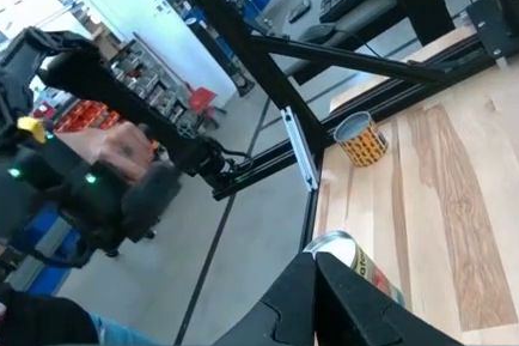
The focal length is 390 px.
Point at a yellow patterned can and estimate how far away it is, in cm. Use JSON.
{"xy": [359, 137], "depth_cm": 57.0}
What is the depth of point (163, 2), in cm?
403.3
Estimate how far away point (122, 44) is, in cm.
400.5
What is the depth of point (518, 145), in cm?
44.0
